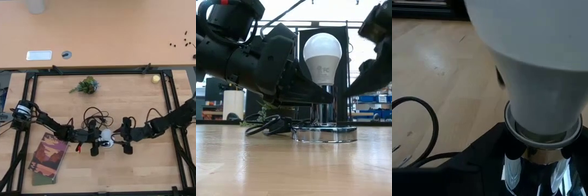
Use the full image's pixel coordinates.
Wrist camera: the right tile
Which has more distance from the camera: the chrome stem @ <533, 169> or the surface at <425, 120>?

surface at <425, 120>

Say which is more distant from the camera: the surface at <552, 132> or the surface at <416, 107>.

surface at <416, 107>

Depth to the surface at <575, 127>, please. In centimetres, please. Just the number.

8.1

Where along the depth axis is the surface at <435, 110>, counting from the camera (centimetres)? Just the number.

20.8

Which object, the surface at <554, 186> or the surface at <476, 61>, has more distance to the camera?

surface at <476, 61>

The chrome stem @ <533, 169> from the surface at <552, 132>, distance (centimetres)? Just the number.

3.3

